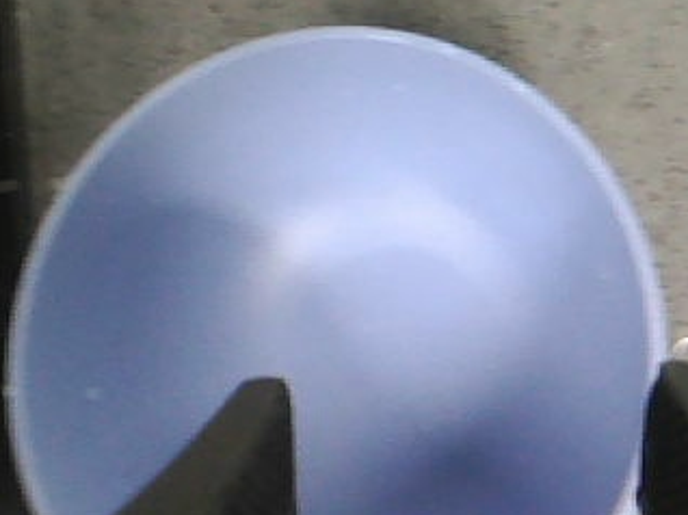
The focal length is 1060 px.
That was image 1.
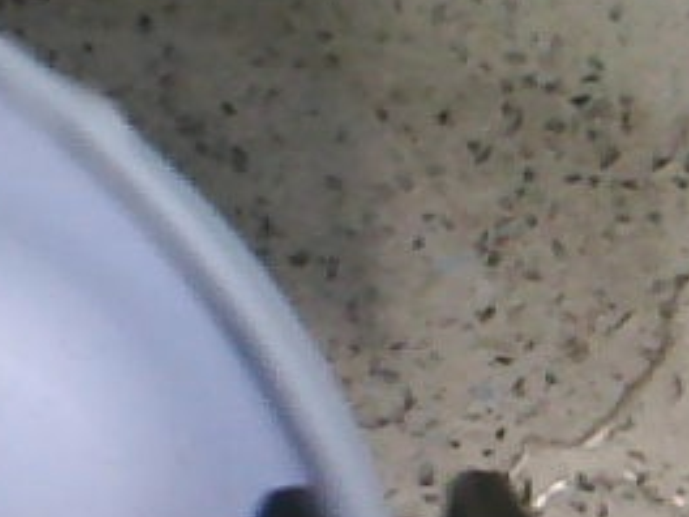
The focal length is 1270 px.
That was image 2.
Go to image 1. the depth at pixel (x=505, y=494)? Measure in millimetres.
~267 mm
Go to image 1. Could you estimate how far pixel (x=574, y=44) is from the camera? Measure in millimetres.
~311 mm
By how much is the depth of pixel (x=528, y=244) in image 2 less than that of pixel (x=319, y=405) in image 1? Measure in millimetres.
145 mm
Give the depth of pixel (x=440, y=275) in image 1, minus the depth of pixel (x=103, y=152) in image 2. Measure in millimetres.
142 mm
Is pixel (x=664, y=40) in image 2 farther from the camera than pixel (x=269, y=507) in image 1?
Yes
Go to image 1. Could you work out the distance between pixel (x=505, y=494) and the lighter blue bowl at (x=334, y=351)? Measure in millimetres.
~66 mm
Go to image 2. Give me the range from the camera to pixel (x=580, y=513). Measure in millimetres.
~158 mm
